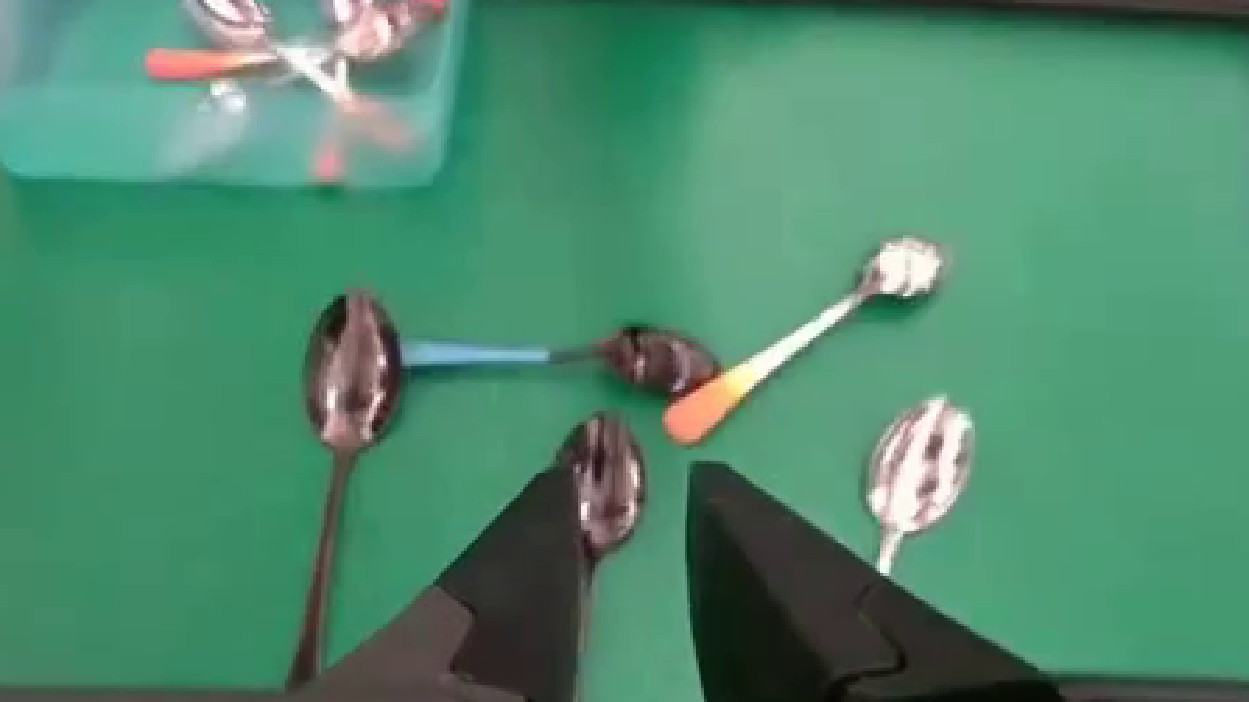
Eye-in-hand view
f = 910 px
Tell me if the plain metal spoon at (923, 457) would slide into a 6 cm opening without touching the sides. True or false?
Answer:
true
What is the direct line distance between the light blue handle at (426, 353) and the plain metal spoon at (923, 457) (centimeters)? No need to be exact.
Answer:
21
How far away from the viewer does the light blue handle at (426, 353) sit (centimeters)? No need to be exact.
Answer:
41
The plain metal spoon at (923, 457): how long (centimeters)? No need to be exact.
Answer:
6
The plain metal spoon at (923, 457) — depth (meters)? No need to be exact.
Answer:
0.36
